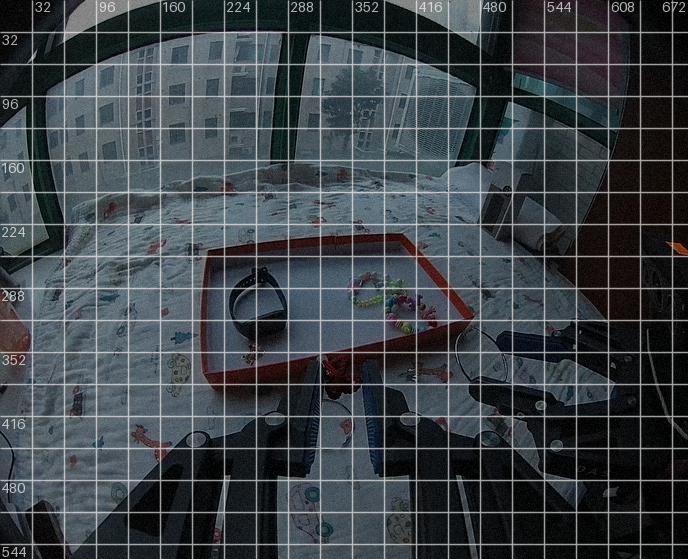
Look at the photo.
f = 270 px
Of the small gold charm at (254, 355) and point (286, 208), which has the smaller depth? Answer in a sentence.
In the comparison between the small gold charm at (254, 355) and point (286, 208), the closer to the camera is the small gold charm at (254, 355).
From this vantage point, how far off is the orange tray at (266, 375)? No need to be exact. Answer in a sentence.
Along the camera's viewing axis, the orange tray at (266, 375) is 226 mm out.
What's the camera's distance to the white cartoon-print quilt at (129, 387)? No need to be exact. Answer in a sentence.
The depth at the white cartoon-print quilt at (129, 387) is 193 mm.
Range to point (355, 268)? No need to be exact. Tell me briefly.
The distance from the camera to point (355, 268) is 379 mm.
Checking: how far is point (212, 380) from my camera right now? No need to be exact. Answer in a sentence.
In this image, the depth of point (212, 380) is roughly 206 mm.
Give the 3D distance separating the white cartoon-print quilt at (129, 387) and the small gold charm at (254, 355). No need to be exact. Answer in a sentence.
The white cartoon-print quilt at (129, 387) and the small gold charm at (254, 355) are 146 mm apart.
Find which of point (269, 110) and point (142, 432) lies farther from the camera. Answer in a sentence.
Seen from the camera, of point (269, 110) and point (142, 432) the further one is point (269, 110).
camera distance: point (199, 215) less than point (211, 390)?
no
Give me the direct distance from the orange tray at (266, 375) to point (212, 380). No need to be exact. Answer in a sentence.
As the crow flies, the orange tray at (266, 375) to point (212, 380) is 50 mm.
